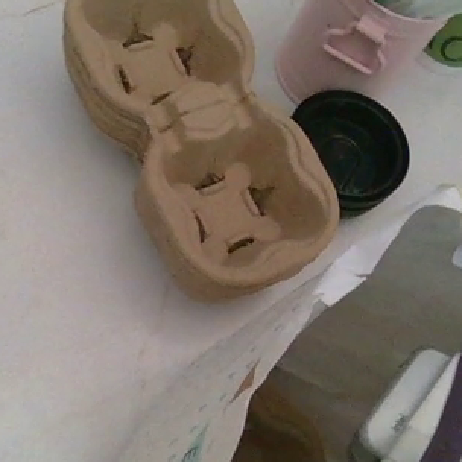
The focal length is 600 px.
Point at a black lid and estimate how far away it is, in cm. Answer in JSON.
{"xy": [357, 139], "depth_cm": 43.8}
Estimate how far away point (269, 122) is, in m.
0.363
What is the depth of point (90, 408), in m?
0.368
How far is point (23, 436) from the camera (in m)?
0.354
